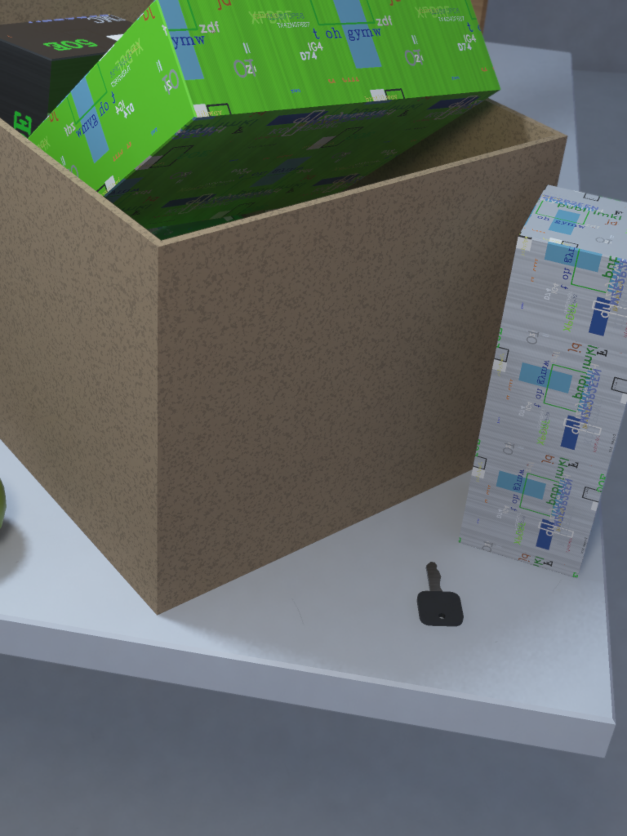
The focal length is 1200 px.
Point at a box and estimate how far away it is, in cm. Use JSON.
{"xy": [264, 101], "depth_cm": 56.0}
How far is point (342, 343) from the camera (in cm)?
62.3
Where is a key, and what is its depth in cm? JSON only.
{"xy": [438, 602], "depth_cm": 66.2}
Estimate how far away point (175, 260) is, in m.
0.524
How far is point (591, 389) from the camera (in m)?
0.622
